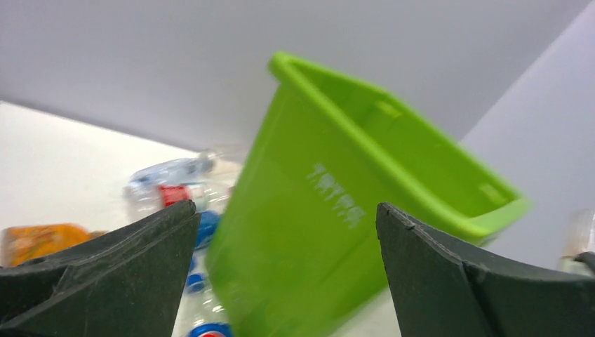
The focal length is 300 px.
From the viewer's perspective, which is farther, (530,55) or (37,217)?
(530,55)

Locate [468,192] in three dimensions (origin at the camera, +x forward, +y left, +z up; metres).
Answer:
(0.457, -0.262, -0.030)

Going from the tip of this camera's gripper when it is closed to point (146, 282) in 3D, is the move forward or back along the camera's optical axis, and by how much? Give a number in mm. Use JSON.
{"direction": "back", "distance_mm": 51}

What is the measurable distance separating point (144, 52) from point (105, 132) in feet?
0.671

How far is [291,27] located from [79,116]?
0.499 meters

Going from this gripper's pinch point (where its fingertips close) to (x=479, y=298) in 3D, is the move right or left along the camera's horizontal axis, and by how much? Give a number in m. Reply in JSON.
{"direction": "right", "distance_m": 0.044}

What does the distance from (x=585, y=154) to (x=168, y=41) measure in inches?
38.67

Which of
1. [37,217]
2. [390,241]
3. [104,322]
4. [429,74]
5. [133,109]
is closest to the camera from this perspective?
[104,322]

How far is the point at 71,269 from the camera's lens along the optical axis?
0.067 metres

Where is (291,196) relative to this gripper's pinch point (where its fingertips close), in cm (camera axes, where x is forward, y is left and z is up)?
(20.2, 0.0, -1.1)

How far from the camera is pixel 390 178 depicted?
244 millimetres

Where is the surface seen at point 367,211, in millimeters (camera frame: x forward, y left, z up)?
(277, -65, -36)

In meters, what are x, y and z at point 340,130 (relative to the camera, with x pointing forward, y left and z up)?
(0.277, -0.041, 0.038)

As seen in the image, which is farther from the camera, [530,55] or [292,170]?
[530,55]

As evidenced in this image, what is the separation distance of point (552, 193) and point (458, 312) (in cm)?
91.7

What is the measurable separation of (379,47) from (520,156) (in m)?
0.512

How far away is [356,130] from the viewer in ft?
0.902

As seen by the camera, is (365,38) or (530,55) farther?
(530,55)

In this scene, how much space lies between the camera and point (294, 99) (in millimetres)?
331

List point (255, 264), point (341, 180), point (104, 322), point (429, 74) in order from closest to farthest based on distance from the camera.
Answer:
1. point (104, 322)
2. point (341, 180)
3. point (255, 264)
4. point (429, 74)

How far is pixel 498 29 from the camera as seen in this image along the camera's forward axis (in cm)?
76.1

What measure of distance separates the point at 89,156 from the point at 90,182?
0.243 ft

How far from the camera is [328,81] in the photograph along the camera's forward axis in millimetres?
441

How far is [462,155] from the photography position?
1.523 ft

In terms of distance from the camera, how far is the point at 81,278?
0.226 ft

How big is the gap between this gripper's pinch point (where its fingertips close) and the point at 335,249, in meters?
0.179

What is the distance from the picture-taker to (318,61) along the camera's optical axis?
0.706m
